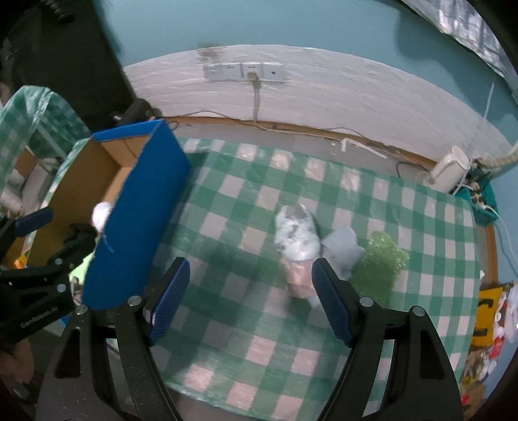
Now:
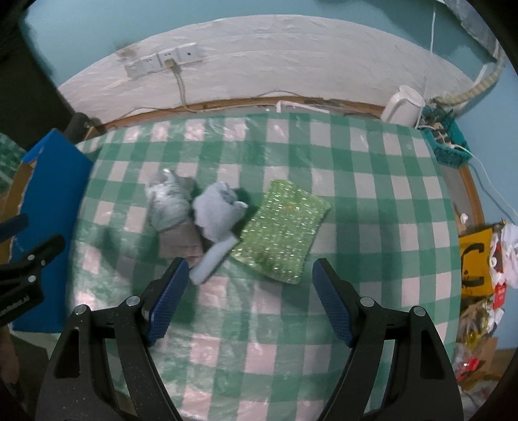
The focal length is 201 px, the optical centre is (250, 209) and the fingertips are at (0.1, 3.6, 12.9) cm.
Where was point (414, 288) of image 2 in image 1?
[445, 324]
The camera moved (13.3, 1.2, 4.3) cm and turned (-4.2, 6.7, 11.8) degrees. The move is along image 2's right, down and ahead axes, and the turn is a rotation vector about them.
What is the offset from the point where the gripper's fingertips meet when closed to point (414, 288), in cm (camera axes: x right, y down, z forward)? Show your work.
Same point in image 1: (445, 324)
Lens distortion: too large to triangulate
Estimated depth ≈ 17.3 cm
Right of the camera ≈ 20.5 cm
Down from the camera ≈ 9.8 cm
Offset = (right, down, depth) - fingertips = (20.5, 9.8, 17.3) - (0.1, 3.6, 12.9) = (20.4, 6.2, 4.4) cm
Between the fingers? no
